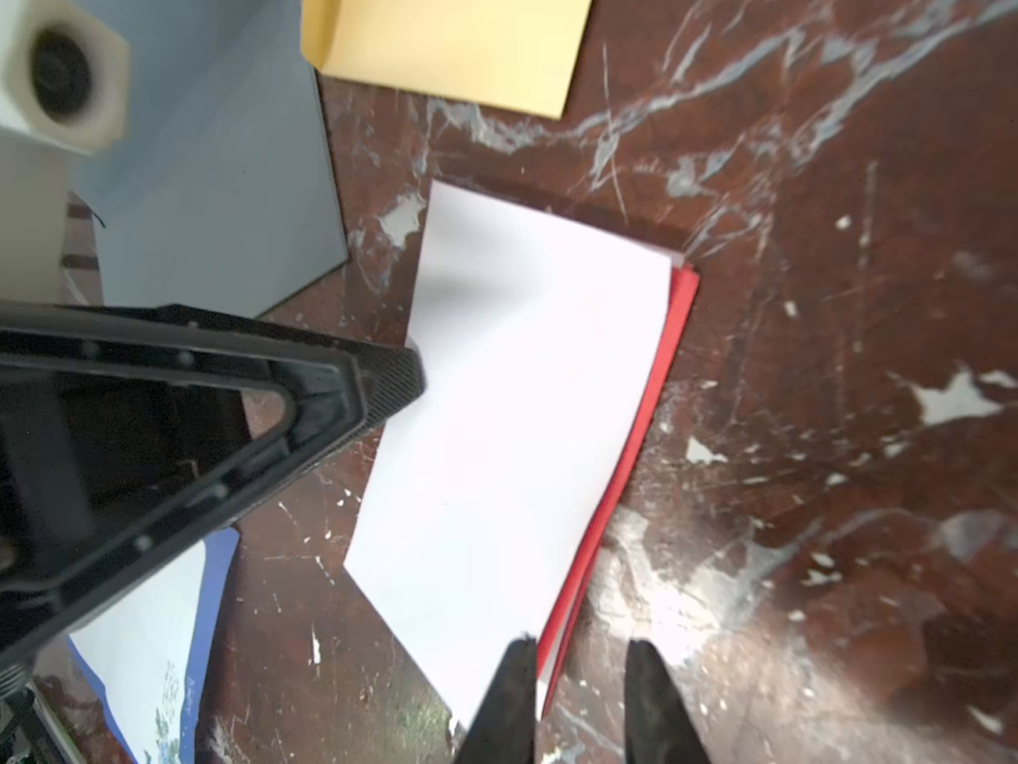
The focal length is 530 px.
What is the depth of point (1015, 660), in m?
0.09
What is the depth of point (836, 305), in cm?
10.8
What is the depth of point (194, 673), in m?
0.24
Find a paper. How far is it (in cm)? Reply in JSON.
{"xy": [538, 310], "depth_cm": 14.3}
